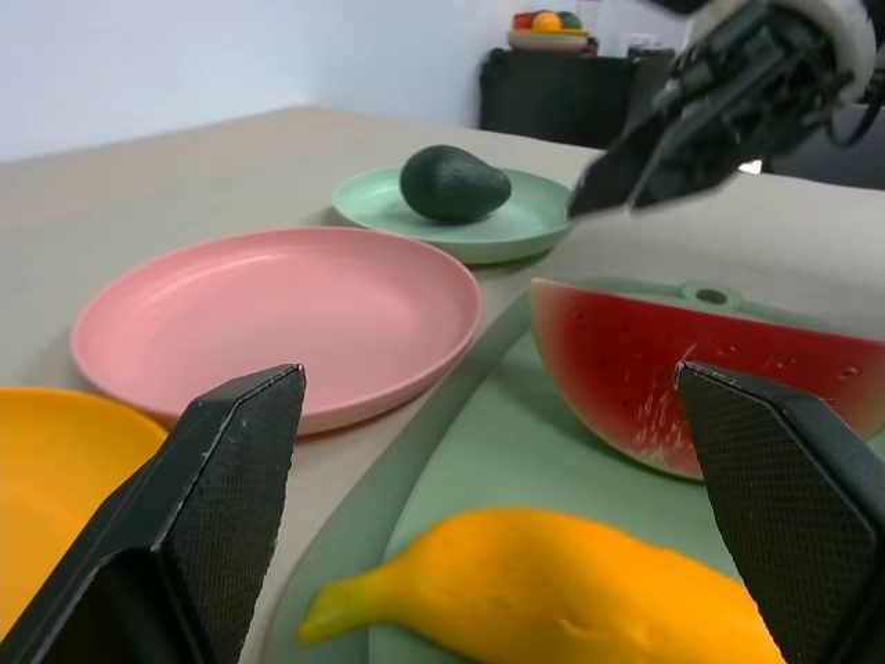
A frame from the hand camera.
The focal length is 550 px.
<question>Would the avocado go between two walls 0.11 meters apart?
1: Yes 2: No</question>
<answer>1</answer>
